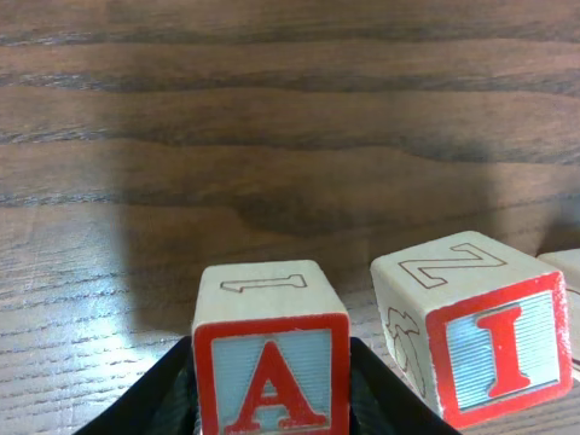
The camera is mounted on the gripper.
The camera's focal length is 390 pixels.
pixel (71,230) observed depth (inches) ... 4
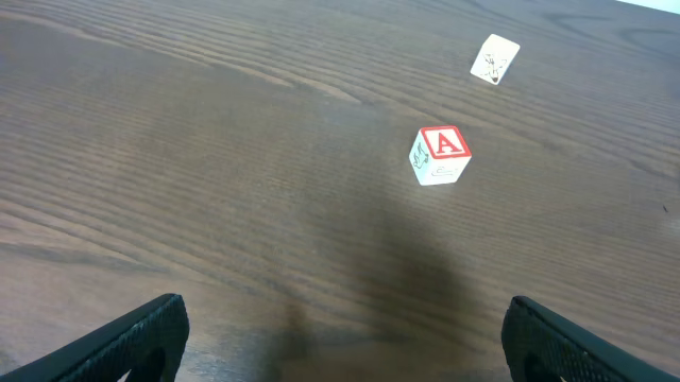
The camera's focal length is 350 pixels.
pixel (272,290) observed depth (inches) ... 8
